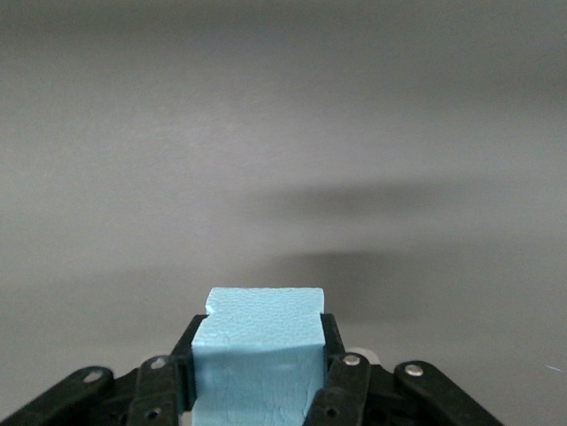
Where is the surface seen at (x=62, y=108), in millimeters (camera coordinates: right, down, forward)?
(-198, -96, 301)

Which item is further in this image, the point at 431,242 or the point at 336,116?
the point at 431,242

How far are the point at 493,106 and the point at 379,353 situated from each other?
257 mm

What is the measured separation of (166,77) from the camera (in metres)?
0.297

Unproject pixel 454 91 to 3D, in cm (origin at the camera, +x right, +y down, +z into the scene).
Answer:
(14.8, -11.0, 30.0)

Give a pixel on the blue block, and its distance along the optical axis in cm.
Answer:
(257, 355), 12.6 cm

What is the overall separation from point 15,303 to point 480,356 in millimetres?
469

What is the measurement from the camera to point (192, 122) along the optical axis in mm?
304

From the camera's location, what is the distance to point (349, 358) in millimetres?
116

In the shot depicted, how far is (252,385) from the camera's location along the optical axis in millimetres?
128

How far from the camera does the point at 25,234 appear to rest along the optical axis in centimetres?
32.2

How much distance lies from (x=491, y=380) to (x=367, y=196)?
0.236 metres

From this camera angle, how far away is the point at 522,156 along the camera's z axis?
311mm

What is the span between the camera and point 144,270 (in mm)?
329

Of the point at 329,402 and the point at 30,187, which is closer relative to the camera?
the point at 329,402

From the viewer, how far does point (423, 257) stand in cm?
32.8

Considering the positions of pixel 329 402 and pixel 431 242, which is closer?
pixel 329 402

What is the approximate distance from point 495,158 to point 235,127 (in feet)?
0.780
